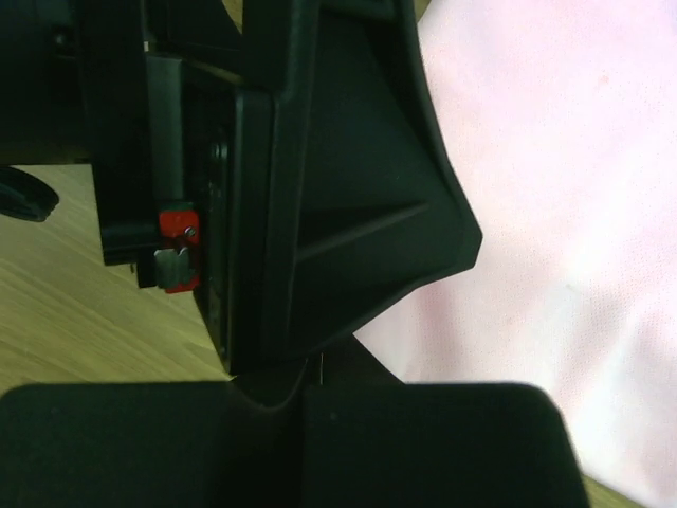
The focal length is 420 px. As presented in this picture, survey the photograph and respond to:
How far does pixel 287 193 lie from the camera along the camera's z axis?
6.5 cm

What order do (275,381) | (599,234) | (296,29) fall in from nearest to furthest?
(296,29)
(275,381)
(599,234)

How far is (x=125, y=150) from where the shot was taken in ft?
0.245

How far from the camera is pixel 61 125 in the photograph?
0.255 feet

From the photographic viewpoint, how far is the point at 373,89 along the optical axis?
0.077m

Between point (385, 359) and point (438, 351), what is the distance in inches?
1.07

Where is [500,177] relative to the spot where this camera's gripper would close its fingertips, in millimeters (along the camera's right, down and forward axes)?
(75, -54, 32)

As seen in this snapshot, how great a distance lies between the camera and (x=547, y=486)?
1.16 inches

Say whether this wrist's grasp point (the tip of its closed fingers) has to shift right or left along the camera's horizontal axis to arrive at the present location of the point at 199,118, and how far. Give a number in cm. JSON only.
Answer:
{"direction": "left", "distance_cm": 2.1}

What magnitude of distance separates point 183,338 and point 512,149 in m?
0.180

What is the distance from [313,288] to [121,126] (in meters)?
0.047

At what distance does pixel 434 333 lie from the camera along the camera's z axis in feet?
0.694

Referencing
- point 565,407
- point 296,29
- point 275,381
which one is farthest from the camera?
point 565,407

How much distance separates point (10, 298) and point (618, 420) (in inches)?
12.68

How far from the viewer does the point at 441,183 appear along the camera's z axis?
0.097 meters

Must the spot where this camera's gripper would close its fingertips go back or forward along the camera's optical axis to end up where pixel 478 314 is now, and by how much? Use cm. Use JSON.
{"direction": "forward", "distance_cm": 6.1}

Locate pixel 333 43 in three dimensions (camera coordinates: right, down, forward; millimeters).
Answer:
(-1, -36, 70)

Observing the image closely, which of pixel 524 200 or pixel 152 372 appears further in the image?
pixel 152 372

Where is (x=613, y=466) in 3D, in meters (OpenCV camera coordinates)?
(0.150, 0.115, 0.227)

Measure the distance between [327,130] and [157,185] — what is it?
0.035 m

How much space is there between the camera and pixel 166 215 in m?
0.082

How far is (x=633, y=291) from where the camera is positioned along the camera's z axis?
207mm

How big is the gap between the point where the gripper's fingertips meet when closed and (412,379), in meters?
0.091

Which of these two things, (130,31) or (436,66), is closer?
(130,31)

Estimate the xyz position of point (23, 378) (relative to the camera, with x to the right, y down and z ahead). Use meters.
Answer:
(-0.166, 0.063, 0.216)

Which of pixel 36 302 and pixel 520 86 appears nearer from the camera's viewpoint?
pixel 520 86
